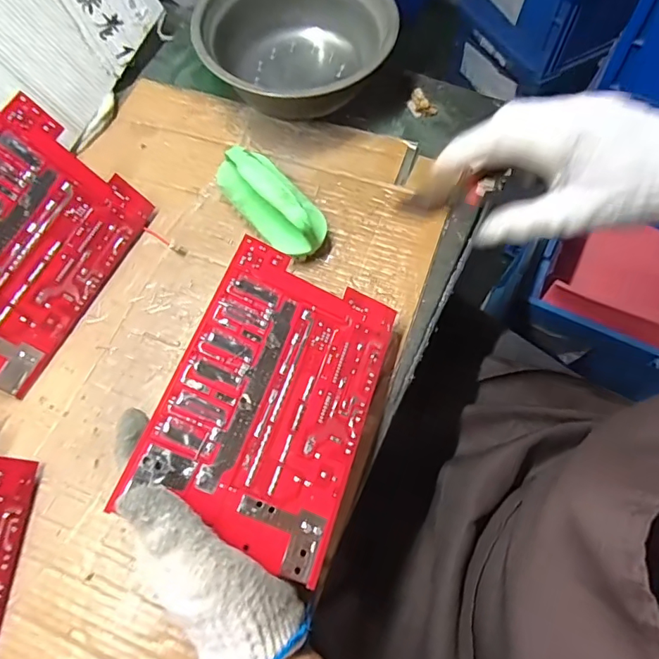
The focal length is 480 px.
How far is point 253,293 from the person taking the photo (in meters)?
0.335

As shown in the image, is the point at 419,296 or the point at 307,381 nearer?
the point at 307,381

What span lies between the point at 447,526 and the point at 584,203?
0.292m

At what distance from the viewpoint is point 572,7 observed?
41.50 inches

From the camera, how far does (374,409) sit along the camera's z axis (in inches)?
14.40

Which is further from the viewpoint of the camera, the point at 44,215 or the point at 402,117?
the point at 402,117

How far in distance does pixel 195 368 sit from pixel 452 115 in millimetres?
370

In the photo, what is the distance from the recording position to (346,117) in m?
0.485

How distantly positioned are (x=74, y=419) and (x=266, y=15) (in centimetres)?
47.1

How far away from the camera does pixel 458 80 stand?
150.8cm

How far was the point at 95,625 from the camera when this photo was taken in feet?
1.029

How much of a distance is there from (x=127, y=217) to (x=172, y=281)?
7.1 cm

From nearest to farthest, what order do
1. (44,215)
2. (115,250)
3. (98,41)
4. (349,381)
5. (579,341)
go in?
(349,381)
(44,215)
(115,250)
(98,41)
(579,341)

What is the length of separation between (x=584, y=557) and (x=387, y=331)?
0.633 ft

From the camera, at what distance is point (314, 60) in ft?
1.726

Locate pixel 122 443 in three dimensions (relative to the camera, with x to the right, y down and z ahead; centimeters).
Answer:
(-11.8, 6.5, 27.4)

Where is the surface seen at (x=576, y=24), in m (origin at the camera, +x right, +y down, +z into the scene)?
(0.550, -0.681, 1.083)

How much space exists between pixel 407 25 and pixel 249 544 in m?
1.576

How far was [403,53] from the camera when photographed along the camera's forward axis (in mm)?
1495

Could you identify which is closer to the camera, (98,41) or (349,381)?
(349,381)

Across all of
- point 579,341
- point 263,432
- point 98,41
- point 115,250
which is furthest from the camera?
point 579,341

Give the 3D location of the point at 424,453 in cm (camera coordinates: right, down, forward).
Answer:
(10.8, 14.2, 55.3)

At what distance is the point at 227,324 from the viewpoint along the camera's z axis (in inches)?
12.66
